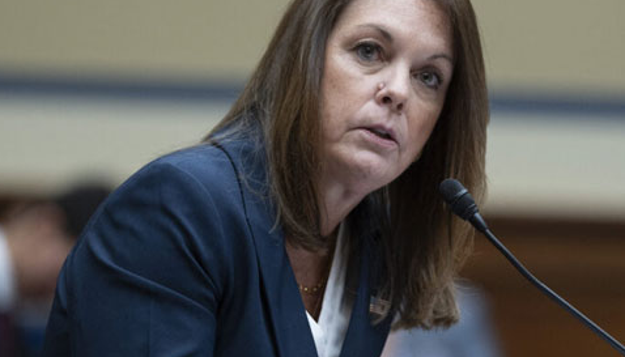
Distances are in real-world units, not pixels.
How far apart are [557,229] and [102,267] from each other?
8339 millimetres

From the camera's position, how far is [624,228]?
11.3 meters

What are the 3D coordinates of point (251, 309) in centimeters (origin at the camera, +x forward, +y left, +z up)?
(320, 7, -16)

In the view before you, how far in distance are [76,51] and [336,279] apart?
8.06m

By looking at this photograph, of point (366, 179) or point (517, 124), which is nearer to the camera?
point (366, 179)

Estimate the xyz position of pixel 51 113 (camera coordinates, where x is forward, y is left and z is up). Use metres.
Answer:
(11.65, 1.12, 0.28)

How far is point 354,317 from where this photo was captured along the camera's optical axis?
3.61 m

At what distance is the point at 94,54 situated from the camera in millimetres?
11653

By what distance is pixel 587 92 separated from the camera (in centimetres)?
1139

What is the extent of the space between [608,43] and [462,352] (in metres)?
2.19

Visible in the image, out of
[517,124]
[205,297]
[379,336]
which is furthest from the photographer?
[517,124]

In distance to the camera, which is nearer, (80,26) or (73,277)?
(73,277)

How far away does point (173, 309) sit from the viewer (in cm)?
303

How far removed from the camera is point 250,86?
361cm

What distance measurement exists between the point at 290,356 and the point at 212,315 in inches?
7.2

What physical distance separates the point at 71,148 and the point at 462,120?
799 centimetres

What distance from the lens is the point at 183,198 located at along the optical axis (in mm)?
3108

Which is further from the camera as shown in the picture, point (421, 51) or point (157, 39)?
point (157, 39)

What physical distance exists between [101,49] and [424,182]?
25.6 feet

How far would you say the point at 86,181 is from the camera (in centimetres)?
856

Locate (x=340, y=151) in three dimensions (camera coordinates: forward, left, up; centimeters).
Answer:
(343, -4, 3)

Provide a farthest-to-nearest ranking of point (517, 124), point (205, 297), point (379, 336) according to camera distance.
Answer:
1. point (517, 124)
2. point (379, 336)
3. point (205, 297)

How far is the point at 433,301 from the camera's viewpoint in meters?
3.88
